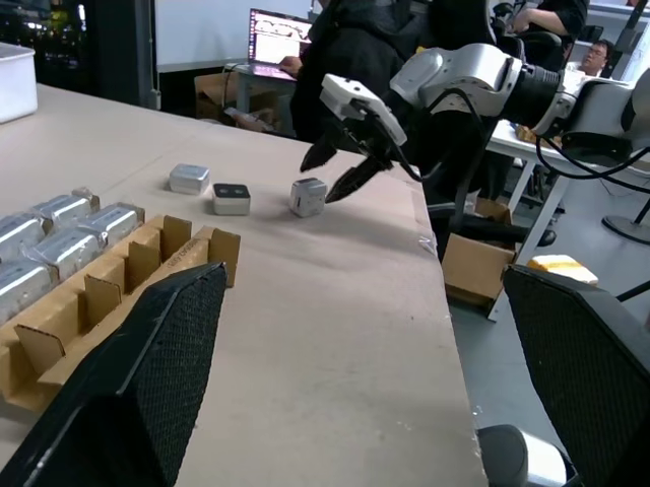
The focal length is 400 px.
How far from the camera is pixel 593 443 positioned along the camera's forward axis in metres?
0.068

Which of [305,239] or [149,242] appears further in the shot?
[305,239]

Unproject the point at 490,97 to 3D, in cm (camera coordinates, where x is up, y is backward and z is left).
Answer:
(14.2, -38.0, -15.8)

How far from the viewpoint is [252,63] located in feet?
5.300

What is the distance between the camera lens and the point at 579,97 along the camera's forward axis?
36.4 centimetres

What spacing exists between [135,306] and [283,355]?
0.211 m

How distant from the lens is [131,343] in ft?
0.209

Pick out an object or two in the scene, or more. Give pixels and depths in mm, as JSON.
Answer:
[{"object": "cardboard divider tray", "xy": [132, 270], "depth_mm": 298}]

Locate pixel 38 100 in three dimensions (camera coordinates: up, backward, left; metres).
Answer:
(0.252, -0.683, 0.496)

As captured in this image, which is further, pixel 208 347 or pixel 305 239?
pixel 305 239

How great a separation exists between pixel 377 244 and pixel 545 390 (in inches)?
13.95

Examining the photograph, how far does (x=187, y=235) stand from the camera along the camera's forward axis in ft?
1.095

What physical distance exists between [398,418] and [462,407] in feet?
0.158

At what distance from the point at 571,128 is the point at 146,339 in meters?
0.417

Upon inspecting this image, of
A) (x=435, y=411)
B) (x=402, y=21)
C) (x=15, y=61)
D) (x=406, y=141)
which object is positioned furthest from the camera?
(x=402, y=21)

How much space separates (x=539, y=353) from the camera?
0.278 feet

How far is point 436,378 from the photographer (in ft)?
0.914

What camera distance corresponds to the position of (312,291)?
13.46 inches
